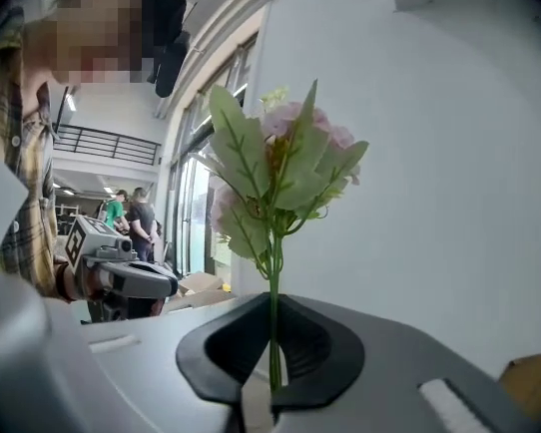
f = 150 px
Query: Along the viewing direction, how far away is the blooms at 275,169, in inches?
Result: Estimated at 3.9 in.
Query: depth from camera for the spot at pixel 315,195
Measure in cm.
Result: 10.1 cm or so.
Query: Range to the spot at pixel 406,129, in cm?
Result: 36.8 cm from the camera.
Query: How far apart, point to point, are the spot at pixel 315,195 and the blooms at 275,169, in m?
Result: Best guess: 0.032 m.
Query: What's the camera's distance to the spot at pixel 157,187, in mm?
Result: Estimated at 3422 mm.
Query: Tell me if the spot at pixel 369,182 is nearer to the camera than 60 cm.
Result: yes
